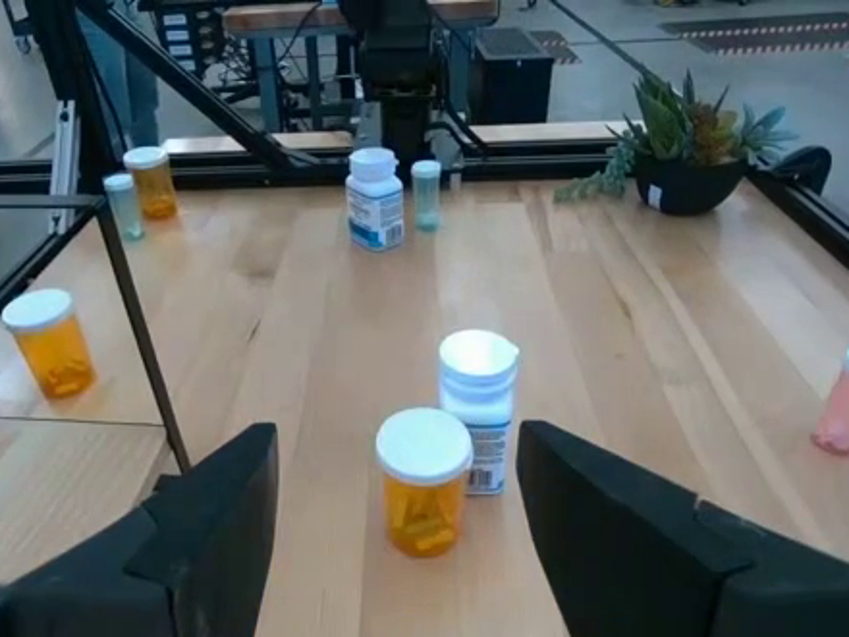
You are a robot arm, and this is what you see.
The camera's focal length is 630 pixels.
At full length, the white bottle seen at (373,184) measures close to 9.2 centimeters.
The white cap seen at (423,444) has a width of 4.4 centimeters.
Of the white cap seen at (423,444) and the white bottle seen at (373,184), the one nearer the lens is the white cap.
